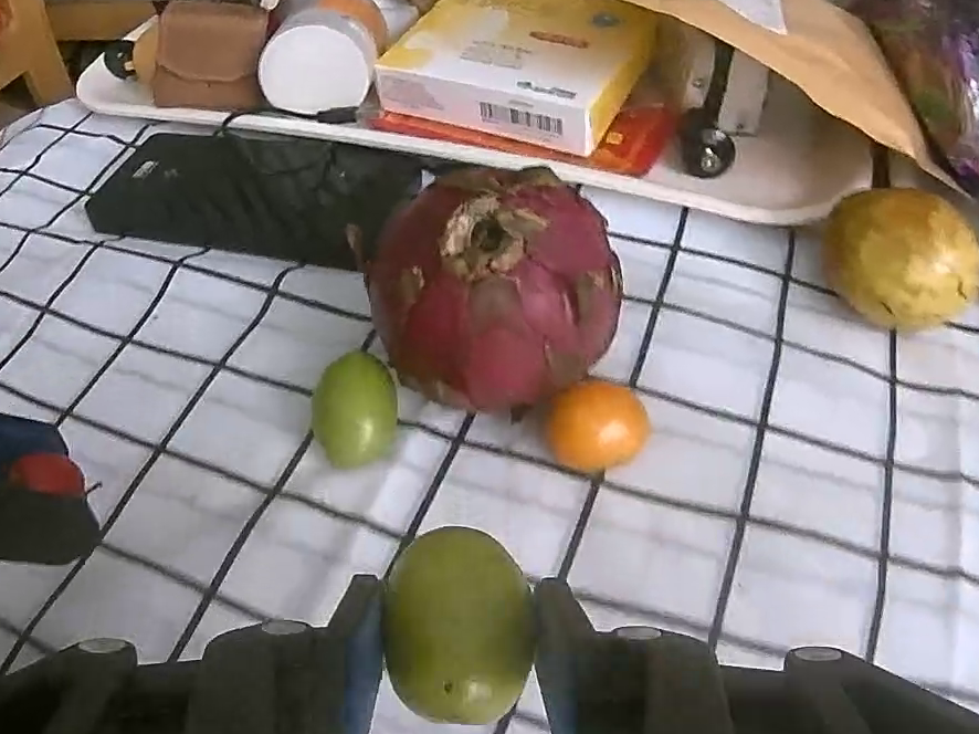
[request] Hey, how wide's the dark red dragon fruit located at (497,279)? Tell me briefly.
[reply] I'd estimate 2.9 inches.
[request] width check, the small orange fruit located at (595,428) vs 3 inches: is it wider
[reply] no
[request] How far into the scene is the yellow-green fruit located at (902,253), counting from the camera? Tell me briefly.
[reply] Looks like 10.3 inches.
